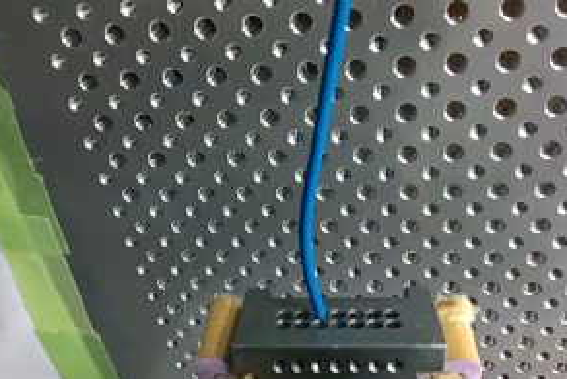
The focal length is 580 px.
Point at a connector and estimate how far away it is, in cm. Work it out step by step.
Location: (336, 350)
Endpoints: (231, 337), (441, 334)
Size in pixels = √((441 - 231)² + (337 - 334)²) = 210 px
Real size ≈ 4.1 cm
Distance = focal length · real size / size in pixels = 580 · 4.1 / 210 = 11.3 cm
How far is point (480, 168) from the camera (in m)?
0.264
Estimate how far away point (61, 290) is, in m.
0.349
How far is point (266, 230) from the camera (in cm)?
29.8
